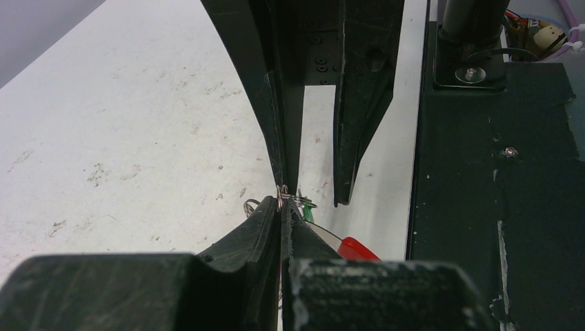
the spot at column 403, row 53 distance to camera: 37.8 centimeters.
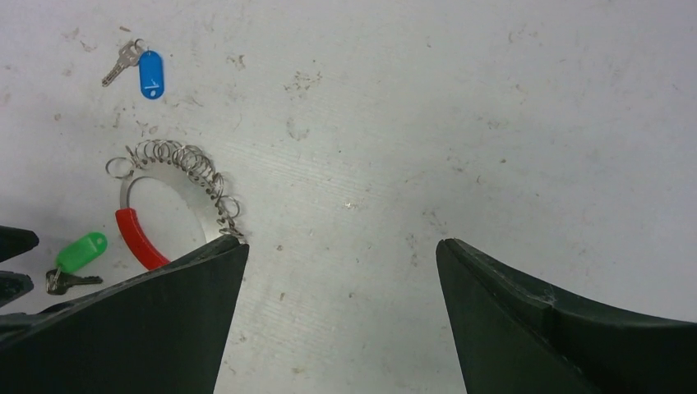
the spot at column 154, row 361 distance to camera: 8.0 centimeters.
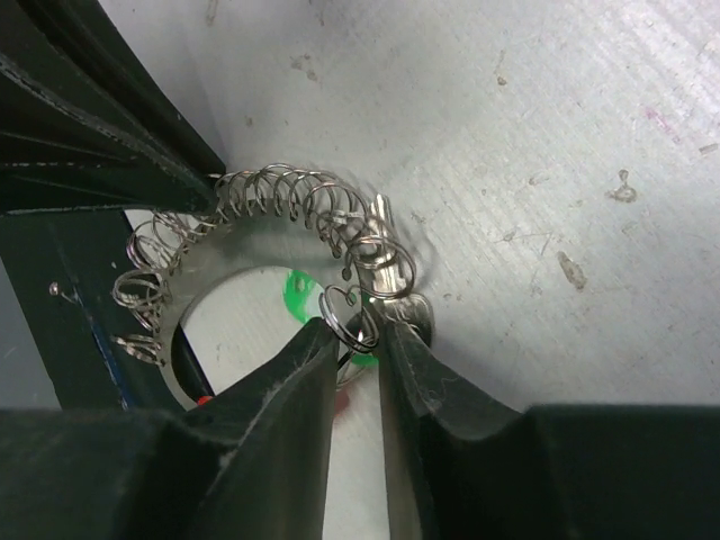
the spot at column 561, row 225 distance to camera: 12.9 centimeters.
